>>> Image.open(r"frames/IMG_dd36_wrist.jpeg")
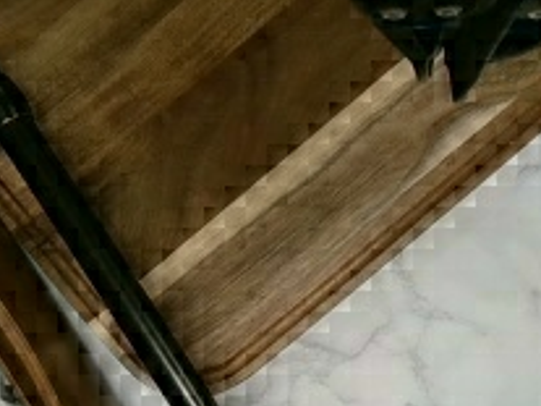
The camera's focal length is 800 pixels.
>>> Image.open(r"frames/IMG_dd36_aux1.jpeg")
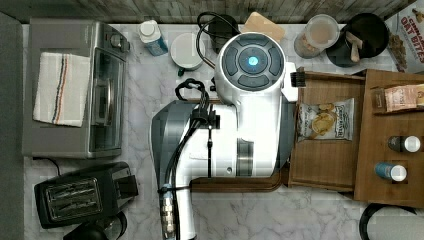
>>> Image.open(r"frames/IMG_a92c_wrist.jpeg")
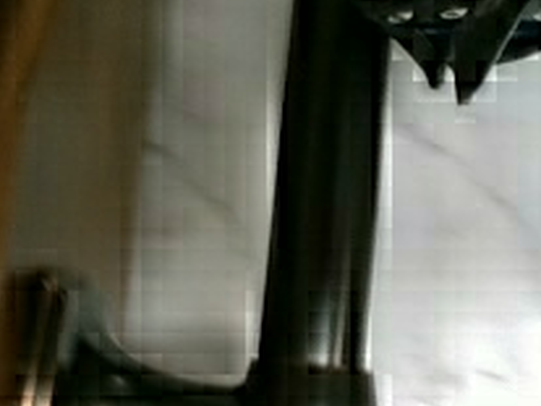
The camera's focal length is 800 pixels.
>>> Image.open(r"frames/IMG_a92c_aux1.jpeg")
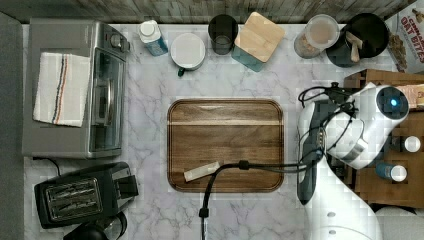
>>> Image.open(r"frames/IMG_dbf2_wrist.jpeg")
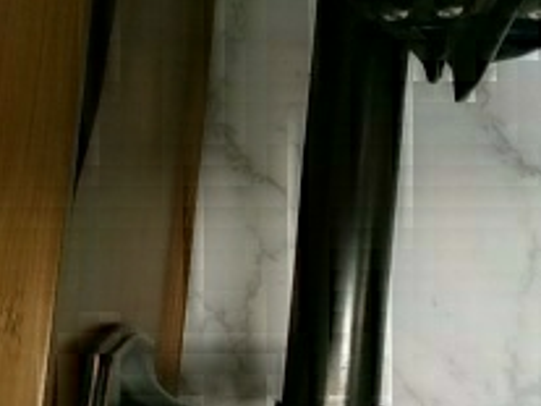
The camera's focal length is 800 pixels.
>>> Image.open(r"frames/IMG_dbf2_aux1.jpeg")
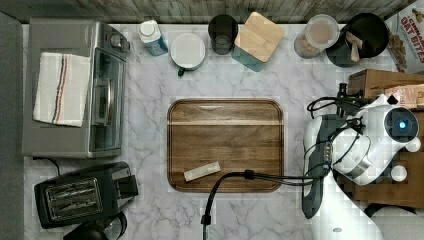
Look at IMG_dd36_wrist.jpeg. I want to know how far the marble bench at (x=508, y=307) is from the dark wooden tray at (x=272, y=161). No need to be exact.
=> I'd say 7 inches.
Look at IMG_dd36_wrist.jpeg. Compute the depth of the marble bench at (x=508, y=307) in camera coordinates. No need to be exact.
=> That's 20 inches.
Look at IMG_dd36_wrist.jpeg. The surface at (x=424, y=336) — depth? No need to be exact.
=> Depth: 20 inches.
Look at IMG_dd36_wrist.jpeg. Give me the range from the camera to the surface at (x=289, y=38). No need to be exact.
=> The camera is 20 inches from the surface at (x=289, y=38).
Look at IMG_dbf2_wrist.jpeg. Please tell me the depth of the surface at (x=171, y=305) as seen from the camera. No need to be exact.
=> I'd say 9 inches.
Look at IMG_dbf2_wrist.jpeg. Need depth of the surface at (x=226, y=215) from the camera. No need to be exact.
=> 10 inches from the camera.
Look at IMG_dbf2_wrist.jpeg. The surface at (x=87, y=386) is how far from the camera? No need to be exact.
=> About 6 inches from the camera.
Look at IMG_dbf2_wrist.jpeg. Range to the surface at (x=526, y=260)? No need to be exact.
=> Close to 10 inches.
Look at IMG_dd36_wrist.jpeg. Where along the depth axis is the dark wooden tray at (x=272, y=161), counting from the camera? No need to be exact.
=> It's about 20 inches away.
